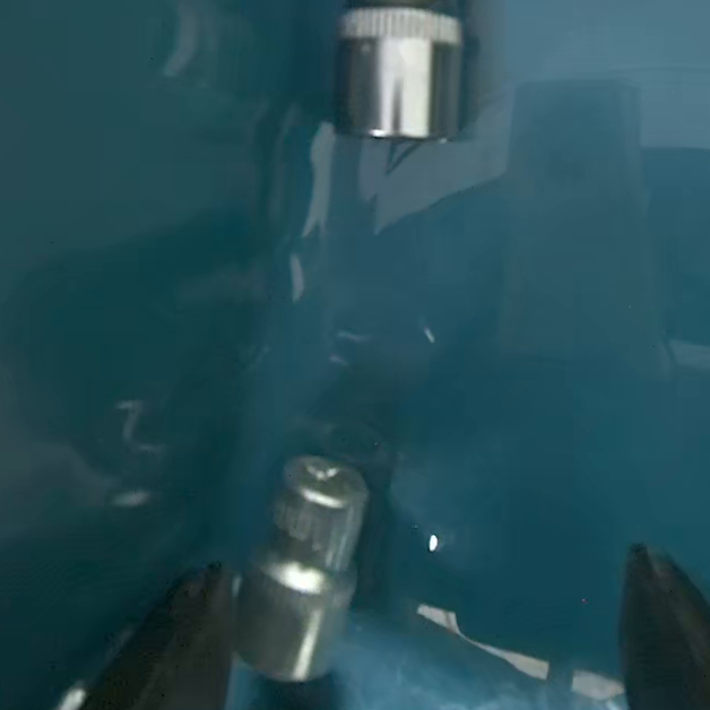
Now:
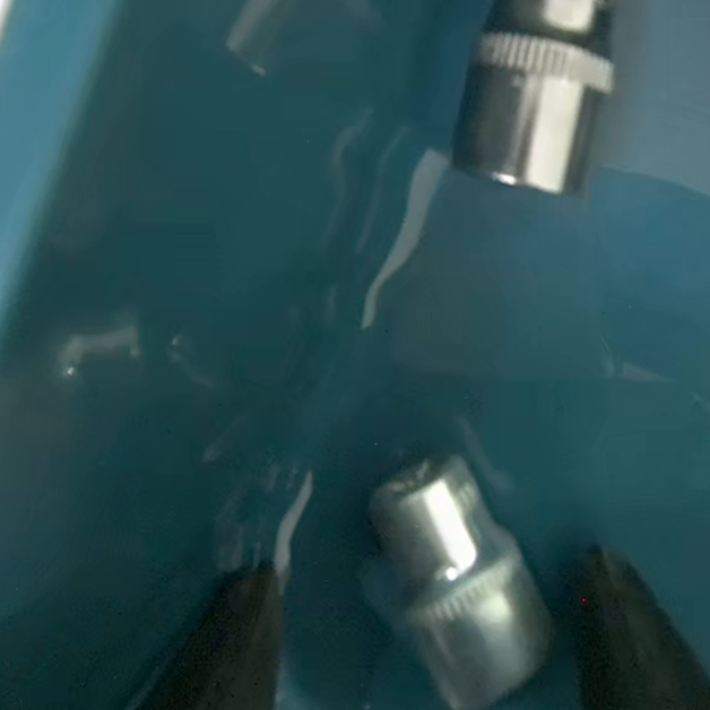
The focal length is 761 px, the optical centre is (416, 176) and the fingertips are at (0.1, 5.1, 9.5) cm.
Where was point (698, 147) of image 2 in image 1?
[565, 72]
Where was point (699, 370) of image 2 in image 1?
[614, 272]
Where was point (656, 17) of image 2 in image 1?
out of view
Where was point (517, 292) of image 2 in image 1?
[428, 235]
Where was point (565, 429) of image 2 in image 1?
[508, 356]
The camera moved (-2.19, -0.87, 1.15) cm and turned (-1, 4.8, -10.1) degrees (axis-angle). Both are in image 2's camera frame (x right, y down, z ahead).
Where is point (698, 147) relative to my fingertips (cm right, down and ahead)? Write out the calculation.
Match in image 1: (565, 72)
Lens distortion: small
With the camera's turn undone = (565, 72) rotated by (1, -4.8, 10.1) degrees = (517, 82)
Shift in x = 517 - 698 = -181 px
Pixels from centre = 517 - 416 = 101 px
Depth = (focal length * move right - pixels from centre * move ahead) / shift = (761 * (-2.19) - 101 * 1.15) / (-181) = (-1666.59 - 116.15) / (-181) = -1782.74 / (-181) = 9.8 cm
Right of the camera = (x - centre x) * depth / focal length = (698 - 416) * 9.8 / 761 = 3.6 cm
Down from the camera = (y - centre y) * depth / focal length = (147 - 176) * 9.8 / 761 = -0.4 cm
From the fingertips = (right, down, depth) - fingertips = (3.6, -0.4, 9.8) - (0.1, 5.1, 9.5) = (3.5, -5.5, 0.3) cm
Between the fingers? no
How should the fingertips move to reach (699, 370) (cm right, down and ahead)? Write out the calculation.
Match in image 1: (614, 272)
Lens distortion: small
With the camera's turn undone = (614, 272) rotated by (1, -4.8, 10.1) degrees = (529, 284)
Shift in x = 529 - 699 = -170 px
Pixels from centre = 529 - 416 = 113 px
Depth = (focal length * move right - pixels from centre * move ahead) / shift = (761 * (-2.19) - 113 * 1.15) / (-170) = (-1666.59 - 129.95) / (-170) = -1796.54 / (-170) = 10.6 cm
Right of the camera ≈ 3.9 cm
Down from the camera ≈ 2.5 cm
From the fingertips = (right, down, depth) - fingertips = (3.9, 2.5, 10.6) - (0.1, 5.1, 9.5) = (3.8, -2.6, 1.1) cm
Between the fingers? no
